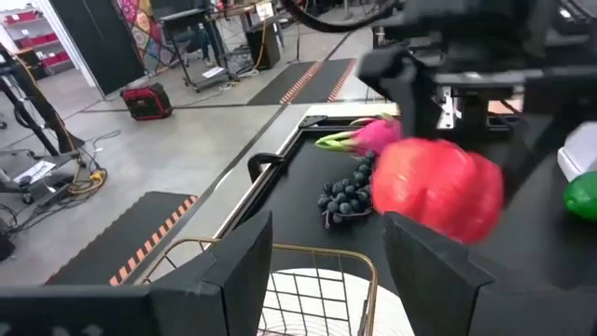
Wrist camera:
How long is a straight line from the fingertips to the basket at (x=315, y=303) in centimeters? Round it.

29

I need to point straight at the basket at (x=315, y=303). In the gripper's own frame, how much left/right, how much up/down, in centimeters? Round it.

1 right and 22 down

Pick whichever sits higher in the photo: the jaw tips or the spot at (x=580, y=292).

the jaw tips

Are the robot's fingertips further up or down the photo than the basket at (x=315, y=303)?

up

